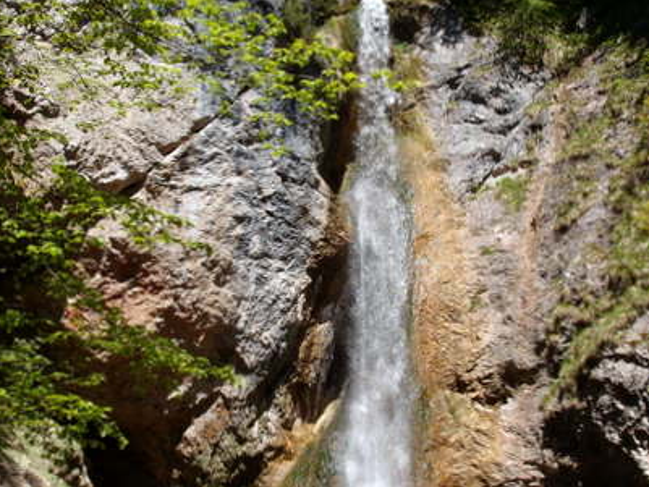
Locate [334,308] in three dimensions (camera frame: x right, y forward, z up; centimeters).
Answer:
(21, 1680, -133)

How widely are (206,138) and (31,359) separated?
1031cm

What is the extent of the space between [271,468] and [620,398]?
6.20 meters

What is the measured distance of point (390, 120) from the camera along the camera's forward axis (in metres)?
19.8

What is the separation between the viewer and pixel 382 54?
67.9ft

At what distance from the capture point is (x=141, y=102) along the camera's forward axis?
6450 millimetres

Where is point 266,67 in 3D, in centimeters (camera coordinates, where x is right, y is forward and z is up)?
(-39, 576, 119)

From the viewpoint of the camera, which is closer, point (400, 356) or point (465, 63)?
point (400, 356)

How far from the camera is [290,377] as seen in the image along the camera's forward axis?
15.7 meters

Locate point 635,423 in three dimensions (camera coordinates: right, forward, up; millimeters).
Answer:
(5066, 13059, -2923)

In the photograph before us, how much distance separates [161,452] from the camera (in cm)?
1409

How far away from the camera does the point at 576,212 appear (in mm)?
16525

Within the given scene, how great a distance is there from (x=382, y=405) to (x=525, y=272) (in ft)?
13.0

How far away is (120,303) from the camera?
13.8 metres

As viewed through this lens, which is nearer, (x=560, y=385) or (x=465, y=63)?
(x=560, y=385)

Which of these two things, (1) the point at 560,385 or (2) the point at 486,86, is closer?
(1) the point at 560,385

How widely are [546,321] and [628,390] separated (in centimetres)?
259

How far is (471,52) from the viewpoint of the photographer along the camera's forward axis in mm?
21215

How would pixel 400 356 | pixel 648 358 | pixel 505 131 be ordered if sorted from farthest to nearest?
pixel 505 131 → pixel 400 356 → pixel 648 358

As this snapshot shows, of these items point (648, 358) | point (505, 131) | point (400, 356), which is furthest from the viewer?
point (505, 131)

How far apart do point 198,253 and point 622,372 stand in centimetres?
744

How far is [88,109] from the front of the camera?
14.9m

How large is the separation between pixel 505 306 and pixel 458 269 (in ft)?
4.71
